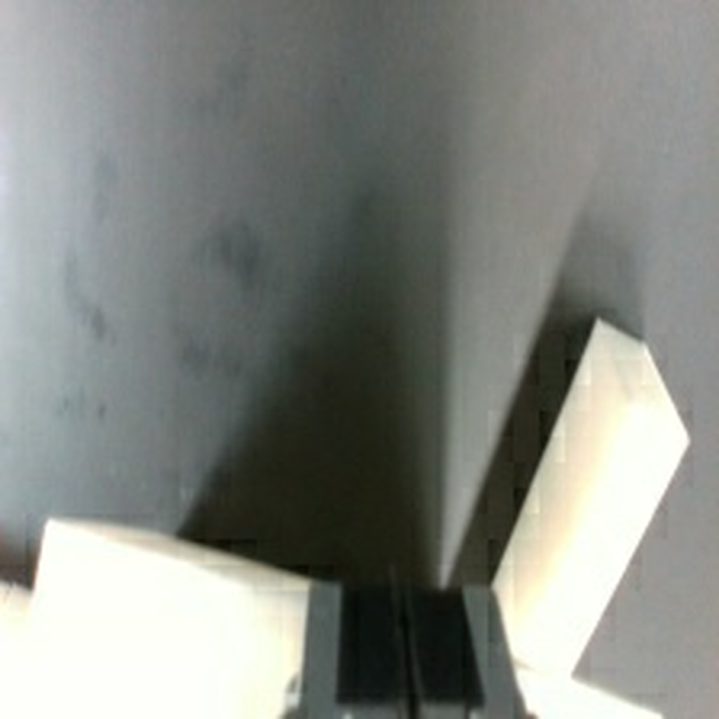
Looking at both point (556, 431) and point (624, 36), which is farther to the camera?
point (556, 431)

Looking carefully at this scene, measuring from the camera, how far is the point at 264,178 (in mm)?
161

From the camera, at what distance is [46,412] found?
0.191 metres

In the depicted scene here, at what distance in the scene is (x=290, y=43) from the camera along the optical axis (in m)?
0.147

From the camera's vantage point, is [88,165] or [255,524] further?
[255,524]

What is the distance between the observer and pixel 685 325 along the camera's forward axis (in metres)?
0.180

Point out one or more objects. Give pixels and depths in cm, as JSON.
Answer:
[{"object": "white slab", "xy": [598, 483], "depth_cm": 16.6}]

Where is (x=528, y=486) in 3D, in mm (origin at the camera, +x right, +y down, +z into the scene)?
(66, 30, 204)

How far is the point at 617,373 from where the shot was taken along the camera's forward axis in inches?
6.53

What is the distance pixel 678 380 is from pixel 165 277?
185 mm

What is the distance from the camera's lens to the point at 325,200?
0.536 ft

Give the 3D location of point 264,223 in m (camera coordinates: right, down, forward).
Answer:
(-0.033, -0.024, 0.166)

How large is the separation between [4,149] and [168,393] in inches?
2.61

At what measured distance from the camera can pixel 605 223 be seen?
16.7cm

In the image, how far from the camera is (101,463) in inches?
7.82

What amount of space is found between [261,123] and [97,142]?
0.166 ft

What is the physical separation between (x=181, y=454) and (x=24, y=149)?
0.078m
